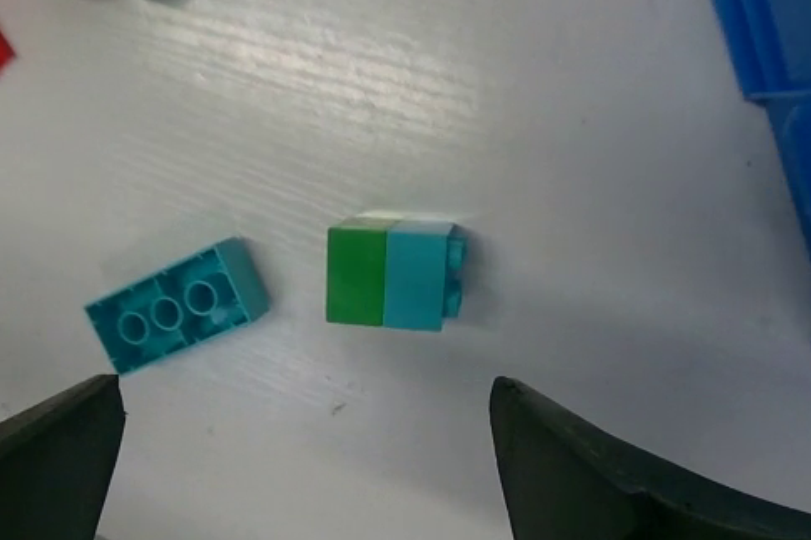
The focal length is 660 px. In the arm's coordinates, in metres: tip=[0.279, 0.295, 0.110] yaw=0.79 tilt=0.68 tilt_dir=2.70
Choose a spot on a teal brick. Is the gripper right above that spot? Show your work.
Teal brick: pixel (178, 306)
Where the gripper would land: (369, 320)
Gap right in the image ≈ -0.074 m
Gap up in the image ≈ -0.002 m
Image right, in the arm's axes = (cos(yaw), sin(yaw)) = (cos(0.79), sin(0.79)) = (0.704, 0.710)
Image up, in the arm's axes = (-sin(yaw), cos(yaw)) = (-0.710, 0.704)
Move = gap right × image right + gap up × image up = -0.074 × (0.704, 0.710) + (-0.002) × (-0.710, 0.704) = (-0.051, -0.054) m
Target = tip + move = (0.279, 0.295) + (-0.051, -0.054) = (0.228, 0.241) m
Length of the move = √((-0.051)² + (-0.054)²) = 0.074 m
Lined up (within 0.02 m)? 0.074 ≥ 0.02, so no
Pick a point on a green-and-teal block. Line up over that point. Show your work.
Green-and-teal block: pixel (392, 273)
Where the gripper would land: (369, 320)
Gap right in the image ≈ 0.006 m
Gap up in the image ≈ 0.016 m
Image right, in the arm's axes = (cos(yaw), sin(yaw)) = (cos(0.79), sin(0.79)) = (0.704, 0.710)
Image up, in the arm's axes = (-sin(yaw), cos(yaw)) = (-0.710, 0.704)
Move = gap right × image right + gap up × image up = 0.006 × (0.704, 0.710) + 0.016 × (-0.710, 0.704) = (-0.007, 0.016) m
Target = tip + move = (0.279, 0.295) + (-0.007, 0.016) = (0.272, 0.311) m
Length of the move = √((-0.007)² + 0.016²) = 0.017 m
Lined up before the move (within 0.02 m)? 0.017 < 0.02, so yes
